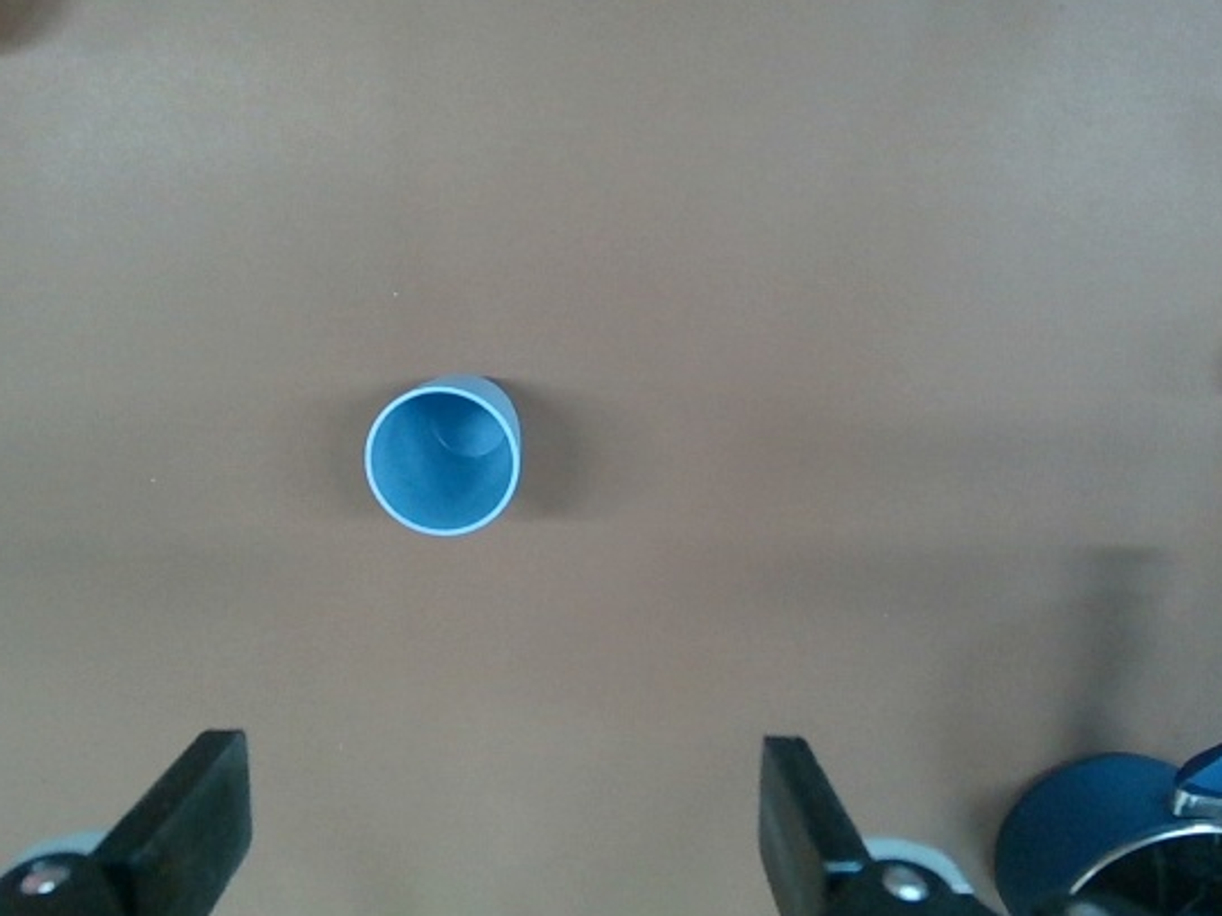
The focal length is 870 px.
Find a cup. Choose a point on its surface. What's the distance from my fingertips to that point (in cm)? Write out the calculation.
Where the fingertips would meet: at (513, 757), depth ≈ 16.4 cm
Cup: at (442, 448), depth ≈ 53.5 cm
Ahead = object depth - fingertip depth = 53.5 - 16.4 = 37.1 cm
Right of the fingertips ≈ -6.8 cm
Down from the fingertips ≈ -5.4 cm
Total distance = √(ahead² + right² + down²) = √(37.1² + (-6.8)² + (-5.4)²) = 38.1 cm
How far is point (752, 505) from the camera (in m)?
0.553
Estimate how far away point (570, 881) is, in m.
0.624
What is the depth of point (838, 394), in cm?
53.5
